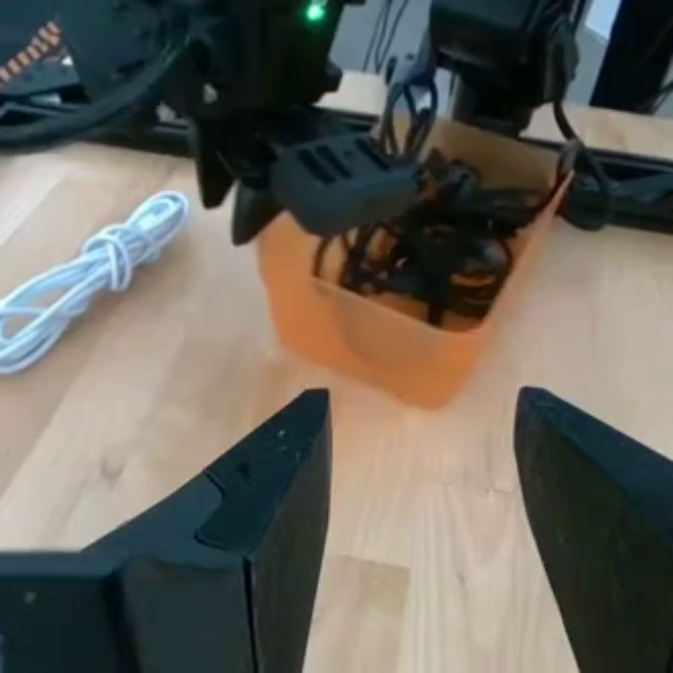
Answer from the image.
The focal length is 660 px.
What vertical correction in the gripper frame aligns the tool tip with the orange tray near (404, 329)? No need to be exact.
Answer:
The TCP, moving up or down in the gripper's frame to center on the orange tray near (404, 329), needs to go 2 inches down.
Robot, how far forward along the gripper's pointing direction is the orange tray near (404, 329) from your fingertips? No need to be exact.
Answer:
The approach-axis offset between the TCP and the orange tray near (404, 329) is 8 inches.
